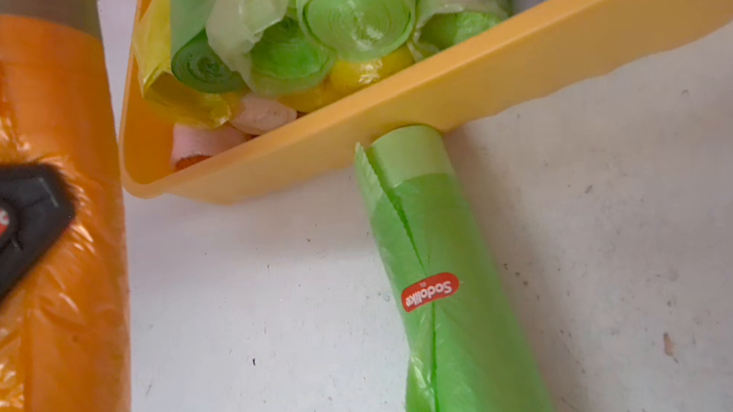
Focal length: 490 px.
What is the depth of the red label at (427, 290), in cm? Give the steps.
True span ≈ 2.4 cm
Edge pixels: (401, 301), (458, 279)
Span in pixels = √((458 − 401)² + (301 − 279)²) = 61 px
Depth = focal length × true span ÷ span in pixels = 490 × 2.4 ÷ 61 = 19.3 cm
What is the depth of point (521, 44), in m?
0.160
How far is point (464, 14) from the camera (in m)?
0.208
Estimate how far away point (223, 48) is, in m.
0.214
